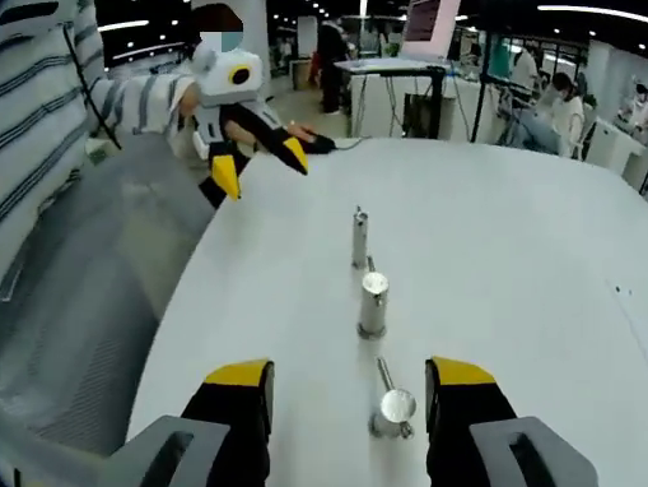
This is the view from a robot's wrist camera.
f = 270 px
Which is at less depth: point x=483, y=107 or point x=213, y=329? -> point x=213, y=329
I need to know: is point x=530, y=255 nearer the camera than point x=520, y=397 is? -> No.
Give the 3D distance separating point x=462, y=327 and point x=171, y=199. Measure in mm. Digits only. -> 394
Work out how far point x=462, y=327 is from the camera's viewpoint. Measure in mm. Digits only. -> 219
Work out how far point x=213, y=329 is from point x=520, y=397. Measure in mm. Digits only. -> 289
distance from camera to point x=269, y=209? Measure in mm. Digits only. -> 388
